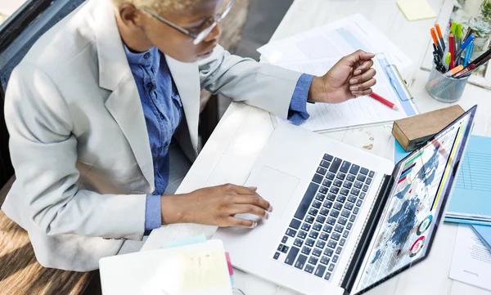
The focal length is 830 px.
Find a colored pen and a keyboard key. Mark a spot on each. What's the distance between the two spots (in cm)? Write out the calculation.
Colored pen: at (452, 51), depth ≈ 161.9 cm
Keyboard key: at (306, 201), depth ≈ 149.4 cm
Offset in the image plane ≈ 40.9 cm
Depth offset = 161.9 − 149.4 = 12.5 cm
Distance = √(offset in the image plane² + depth offset²) = √(40.9² + 12.5²) = 42.8 cm
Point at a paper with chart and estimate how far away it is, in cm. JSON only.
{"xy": [335, 43], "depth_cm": 176.8}
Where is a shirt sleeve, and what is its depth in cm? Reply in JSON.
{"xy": [299, 100], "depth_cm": 160.7}
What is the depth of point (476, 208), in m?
1.50
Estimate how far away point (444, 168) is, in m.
1.40
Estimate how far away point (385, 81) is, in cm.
169.9
